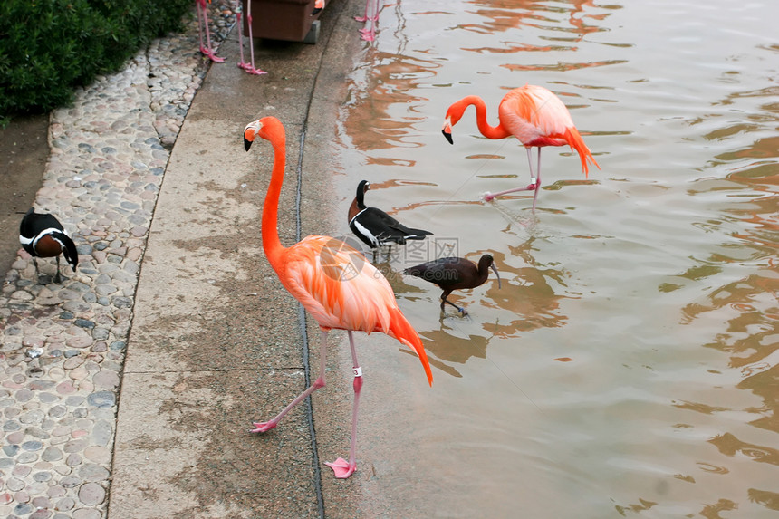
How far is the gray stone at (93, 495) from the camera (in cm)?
356.2
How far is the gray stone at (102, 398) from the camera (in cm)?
411.7
